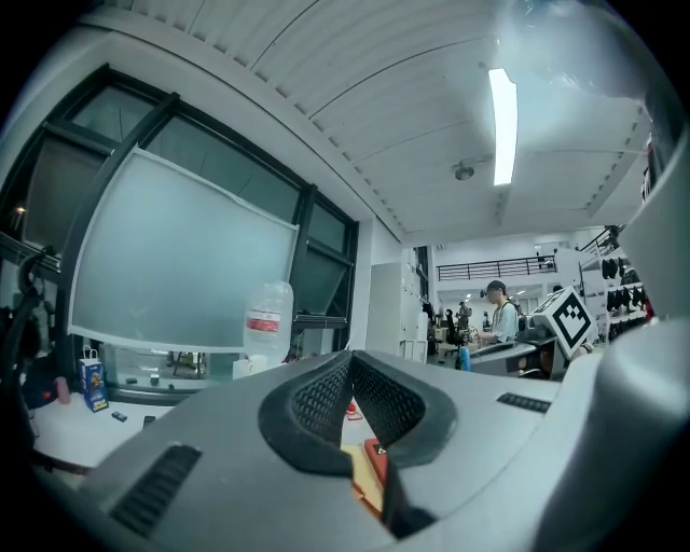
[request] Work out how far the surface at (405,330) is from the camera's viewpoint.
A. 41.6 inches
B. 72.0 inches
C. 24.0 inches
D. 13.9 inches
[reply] B
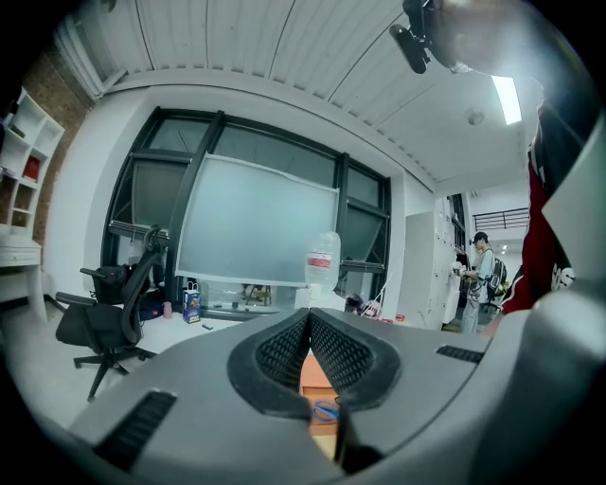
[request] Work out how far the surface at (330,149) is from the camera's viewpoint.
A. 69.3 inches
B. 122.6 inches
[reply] A
